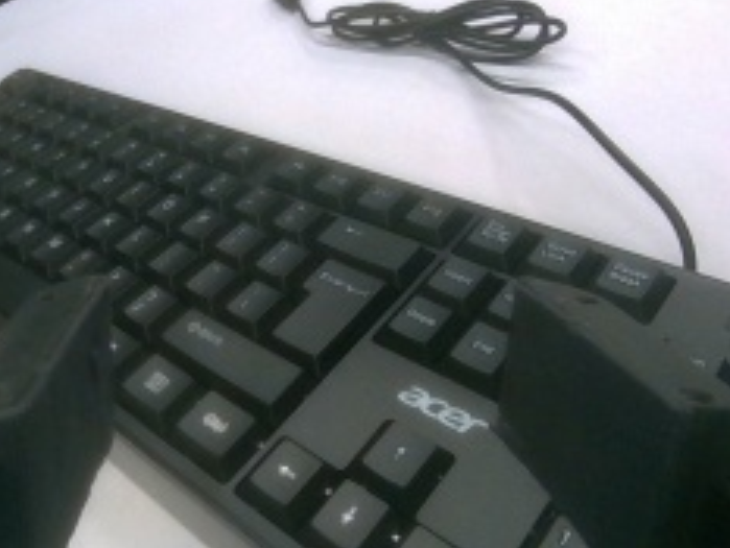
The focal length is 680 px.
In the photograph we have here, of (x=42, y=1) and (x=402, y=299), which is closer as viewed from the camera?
(x=402, y=299)

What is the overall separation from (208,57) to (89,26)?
13.1 centimetres

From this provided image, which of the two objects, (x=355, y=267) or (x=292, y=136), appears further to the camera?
(x=292, y=136)

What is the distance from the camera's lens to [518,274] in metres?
0.205

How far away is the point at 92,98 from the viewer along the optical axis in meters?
0.317

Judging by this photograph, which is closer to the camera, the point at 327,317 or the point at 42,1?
the point at 327,317

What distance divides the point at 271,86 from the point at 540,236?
7.61 inches

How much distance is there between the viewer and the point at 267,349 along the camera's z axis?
19.7 centimetres

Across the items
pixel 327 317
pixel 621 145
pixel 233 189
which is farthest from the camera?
pixel 621 145

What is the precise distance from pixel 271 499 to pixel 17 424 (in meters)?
0.104

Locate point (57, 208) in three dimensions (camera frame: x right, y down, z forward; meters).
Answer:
(-0.121, -0.026, 0.254)

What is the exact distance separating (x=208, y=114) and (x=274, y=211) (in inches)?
5.05

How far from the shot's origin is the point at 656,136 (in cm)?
28.0

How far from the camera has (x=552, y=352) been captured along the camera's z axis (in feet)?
0.278

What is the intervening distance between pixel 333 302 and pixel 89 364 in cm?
11.9

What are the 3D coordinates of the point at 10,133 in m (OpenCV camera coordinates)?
(-0.169, -0.068, 0.303)

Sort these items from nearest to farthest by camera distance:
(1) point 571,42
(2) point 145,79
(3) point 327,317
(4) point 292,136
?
(3) point 327,317, (4) point 292,136, (1) point 571,42, (2) point 145,79

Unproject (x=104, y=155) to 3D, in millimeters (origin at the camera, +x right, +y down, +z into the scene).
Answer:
(-112, -52, 280)

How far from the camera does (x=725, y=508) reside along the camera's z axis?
0.224 feet

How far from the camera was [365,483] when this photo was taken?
163mm

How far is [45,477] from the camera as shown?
6.8 cm

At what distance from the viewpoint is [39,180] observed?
27.1 centimetres
